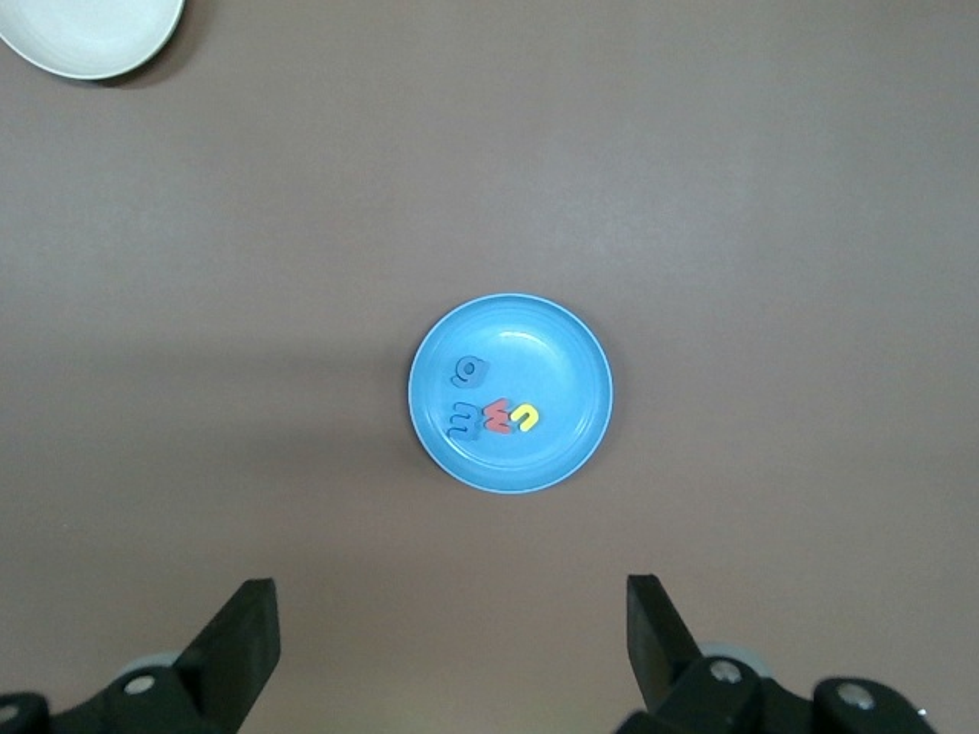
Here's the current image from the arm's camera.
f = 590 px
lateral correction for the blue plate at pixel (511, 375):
Right.
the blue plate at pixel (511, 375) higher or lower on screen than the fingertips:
Higher.
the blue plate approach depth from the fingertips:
16.7 inches.
